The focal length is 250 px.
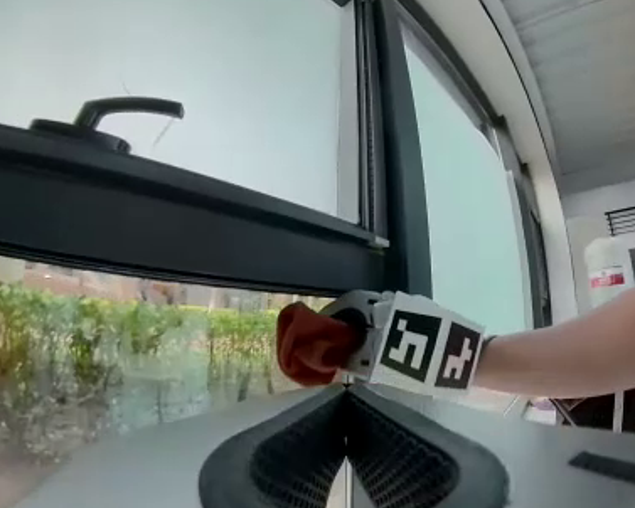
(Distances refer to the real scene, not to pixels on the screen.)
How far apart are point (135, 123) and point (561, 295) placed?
306.2cm

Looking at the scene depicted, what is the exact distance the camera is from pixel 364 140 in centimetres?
45.2

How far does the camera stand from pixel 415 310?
7.89 inches

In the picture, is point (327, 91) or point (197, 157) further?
point (327, 91)

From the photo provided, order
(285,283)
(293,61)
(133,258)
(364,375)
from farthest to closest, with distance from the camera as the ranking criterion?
(293,61), (285,283), (364,375), (133,258)

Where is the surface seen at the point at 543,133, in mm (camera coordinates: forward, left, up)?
(1875, -2250, 1259)

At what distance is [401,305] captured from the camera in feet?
0.697

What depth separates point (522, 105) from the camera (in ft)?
5.184

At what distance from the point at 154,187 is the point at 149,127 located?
12.4 centimetres

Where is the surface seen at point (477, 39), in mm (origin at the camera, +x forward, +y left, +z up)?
(1201, -1016, 1447)

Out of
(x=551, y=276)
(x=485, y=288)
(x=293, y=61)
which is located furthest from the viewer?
(x=551, y=276)

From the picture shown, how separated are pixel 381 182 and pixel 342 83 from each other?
0.297 meters

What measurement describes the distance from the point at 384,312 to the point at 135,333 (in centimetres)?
28.8

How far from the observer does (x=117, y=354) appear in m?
0.251

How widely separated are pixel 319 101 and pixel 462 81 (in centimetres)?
173.6

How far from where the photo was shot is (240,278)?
27.3 cm

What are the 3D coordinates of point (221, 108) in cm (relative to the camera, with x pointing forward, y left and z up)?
(35.1, 14.9, 22.1)

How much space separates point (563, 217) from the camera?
1.936 m

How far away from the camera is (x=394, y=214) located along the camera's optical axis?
40.9 cm

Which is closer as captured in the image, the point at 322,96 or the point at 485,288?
the point at 322,96

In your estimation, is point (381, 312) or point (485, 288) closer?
point (381, 312)

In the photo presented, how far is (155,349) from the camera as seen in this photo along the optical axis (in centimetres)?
27.9

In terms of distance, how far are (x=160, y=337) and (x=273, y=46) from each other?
0.554m
